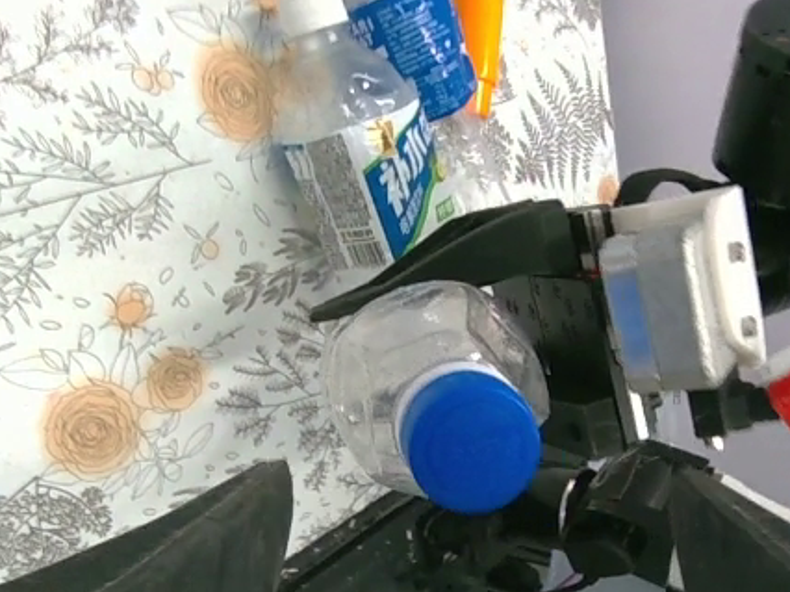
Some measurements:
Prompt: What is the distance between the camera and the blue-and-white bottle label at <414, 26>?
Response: 14.2 inches

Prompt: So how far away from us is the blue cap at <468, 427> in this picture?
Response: 6.1 inches

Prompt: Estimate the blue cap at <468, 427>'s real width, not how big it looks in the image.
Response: 1.1 inches

